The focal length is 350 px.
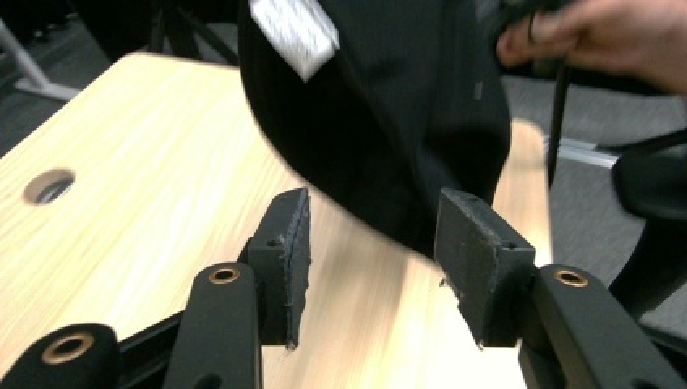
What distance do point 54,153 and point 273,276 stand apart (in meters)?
0.475

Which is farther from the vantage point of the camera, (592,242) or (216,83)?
(592,242)

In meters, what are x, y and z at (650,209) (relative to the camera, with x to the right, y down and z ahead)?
(0.311, 0.015, 0.354)

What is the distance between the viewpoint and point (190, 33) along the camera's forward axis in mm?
1425

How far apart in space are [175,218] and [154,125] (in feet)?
0.498

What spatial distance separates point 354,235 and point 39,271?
0.963ft

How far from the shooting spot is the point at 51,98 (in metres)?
1.603

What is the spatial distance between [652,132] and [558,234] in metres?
0.735

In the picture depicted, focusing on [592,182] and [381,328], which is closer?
[381,328]

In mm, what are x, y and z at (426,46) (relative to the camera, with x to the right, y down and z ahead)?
(35, -62, 146)

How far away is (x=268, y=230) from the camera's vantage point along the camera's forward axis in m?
0.080

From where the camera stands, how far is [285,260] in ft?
0.241

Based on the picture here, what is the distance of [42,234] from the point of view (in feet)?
1.134

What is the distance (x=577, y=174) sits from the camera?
126.2 cm

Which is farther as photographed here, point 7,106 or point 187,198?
point 7,106

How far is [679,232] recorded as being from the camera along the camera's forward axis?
0.378m

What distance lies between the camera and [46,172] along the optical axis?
39.5cm
